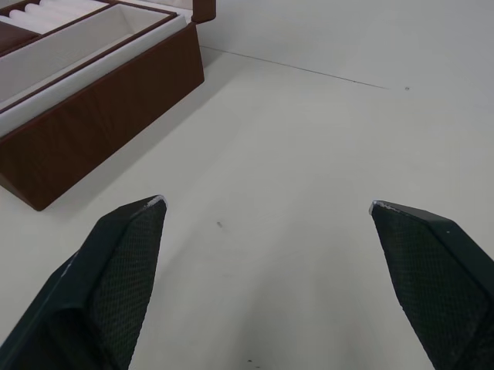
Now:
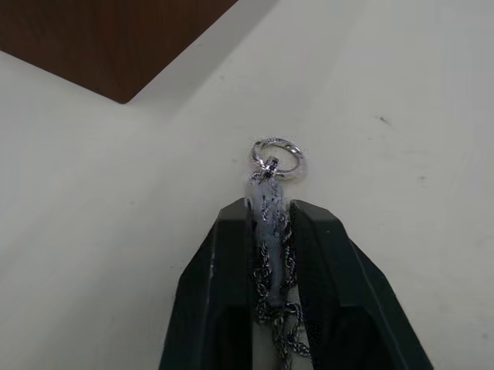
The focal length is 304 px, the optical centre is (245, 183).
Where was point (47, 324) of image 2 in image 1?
out of view
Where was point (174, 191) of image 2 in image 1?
[35, 292]
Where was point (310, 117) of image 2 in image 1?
hidden
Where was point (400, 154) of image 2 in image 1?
[208, 270]
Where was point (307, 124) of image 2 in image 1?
hidden
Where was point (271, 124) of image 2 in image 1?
hidden
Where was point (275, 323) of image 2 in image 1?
out of view
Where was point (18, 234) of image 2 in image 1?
out of view
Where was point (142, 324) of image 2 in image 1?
out of view
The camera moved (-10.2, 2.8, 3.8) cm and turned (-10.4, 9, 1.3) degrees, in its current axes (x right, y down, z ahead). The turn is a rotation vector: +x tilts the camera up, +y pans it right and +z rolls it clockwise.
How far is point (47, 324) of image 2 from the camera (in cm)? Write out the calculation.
Same point in image 1: out of view, so can't triangulate
Estimated depth ≈ 7.7 cm
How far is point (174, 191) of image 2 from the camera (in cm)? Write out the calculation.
Same point in image 1: (35, 292)
Lens distortion: small
Corrected for the turn = (35, 292) rotated by (10.4, -9, -1.3) degrees = (-28, 248)
Shift in x = -28 − 174 = -202 px
Pixels from centre = -28 − 245 = -273 px
Depth = (focal length × move right − pixels from centre × move ahead) / shift = (304 × (-10.2) − (-273) × 3.8) / (-202) = (-3100.8 − (-1037.4)) / (-202) = -2063.4 / (-202) = 10.2 cm
